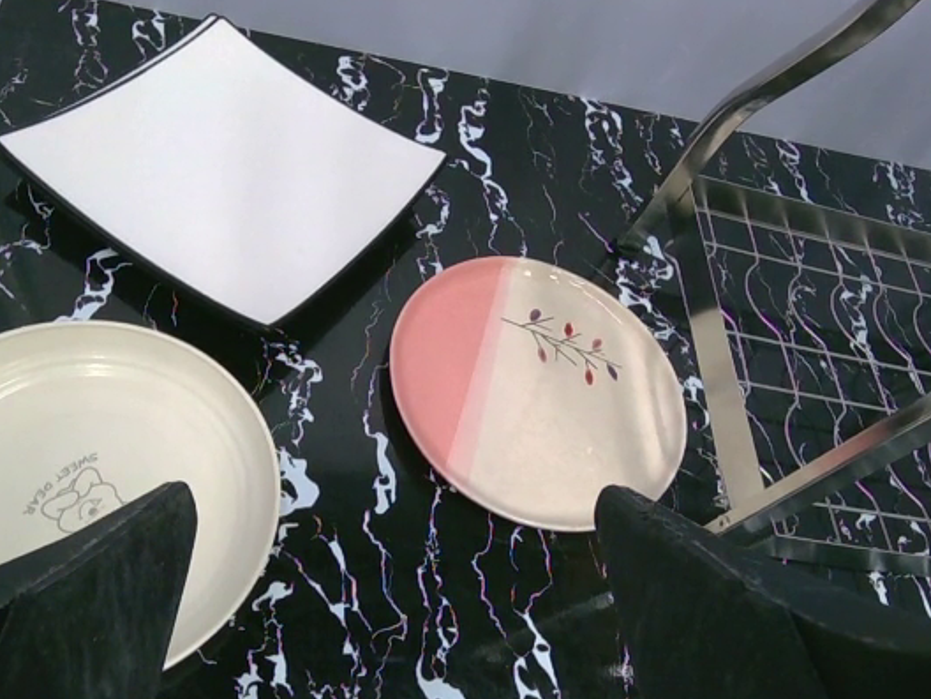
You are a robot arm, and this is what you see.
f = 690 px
Seen from the camera, the cream plate @ (x=535, y=389) lies at a depth of 461 millimeters.
The distance from the camera to the white plate @ (x=52, y=424) comes out to 363 millimeters.
The real width of the cream plate @ (x=535, y=389) is roughly 207 millimeters.
Between the white plate @ (x=52, y=424) and the cream plate @ (x=535, y=389), the distance is 292 millimeters.
